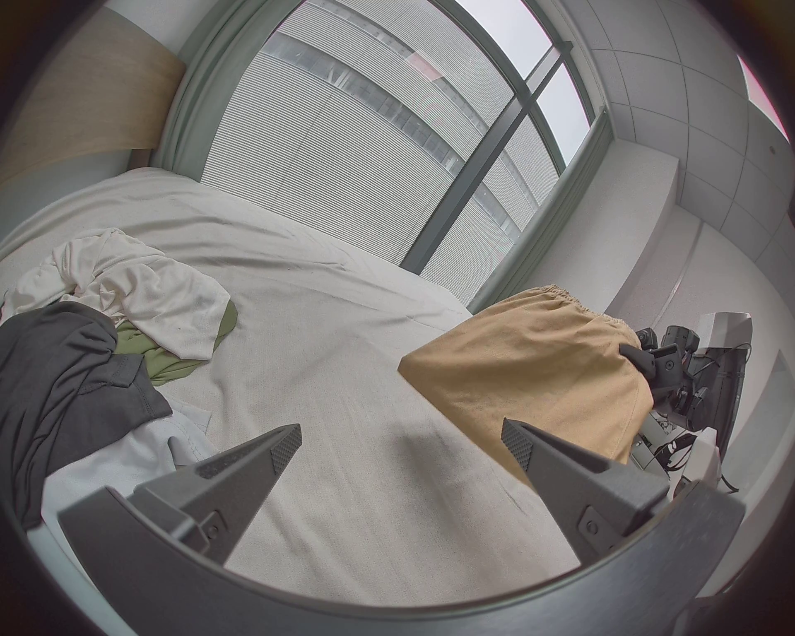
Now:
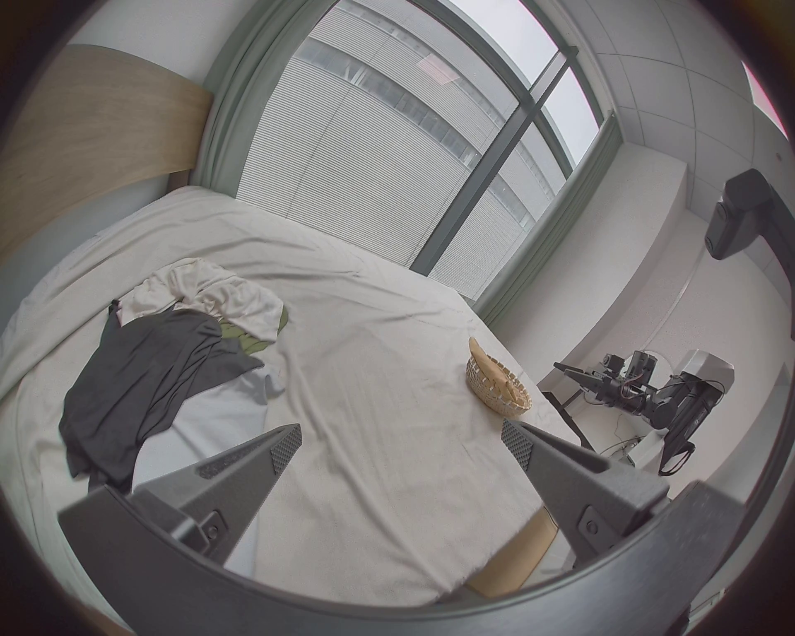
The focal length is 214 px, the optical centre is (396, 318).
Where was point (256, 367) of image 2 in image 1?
[157, 418]
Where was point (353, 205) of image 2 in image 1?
[336, 192]
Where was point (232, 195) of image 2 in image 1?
[196, 179]
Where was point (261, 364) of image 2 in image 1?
[167, 411]
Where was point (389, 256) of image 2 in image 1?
[376, 254]
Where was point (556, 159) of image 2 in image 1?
[549, 154]
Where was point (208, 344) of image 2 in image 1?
[82, 368]
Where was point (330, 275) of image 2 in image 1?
[306, 266]
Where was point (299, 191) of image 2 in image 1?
[273, 175]
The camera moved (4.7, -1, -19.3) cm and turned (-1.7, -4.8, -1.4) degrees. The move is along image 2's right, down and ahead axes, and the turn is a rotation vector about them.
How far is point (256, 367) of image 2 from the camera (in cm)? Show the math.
Match in image 1: (157, 418)
Lens distortion: too large to triangulate
Depth ≈ 31.4 cm
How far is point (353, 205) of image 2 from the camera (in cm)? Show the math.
Match in image 1: (336, 192)
Lens distortion: too large to triangulate
Depth ≈ 122.9 cm
